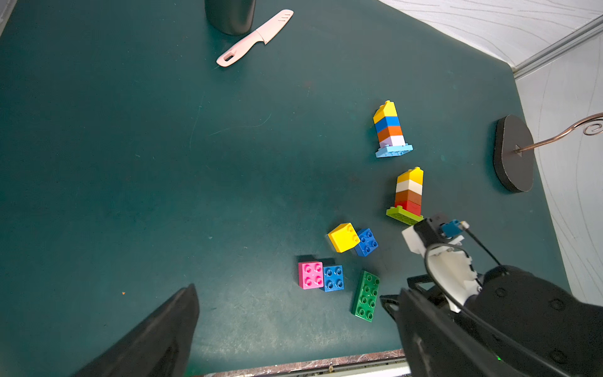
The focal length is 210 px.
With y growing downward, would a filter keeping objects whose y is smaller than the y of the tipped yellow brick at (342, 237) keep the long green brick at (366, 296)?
no

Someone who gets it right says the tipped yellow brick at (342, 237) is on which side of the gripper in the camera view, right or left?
right

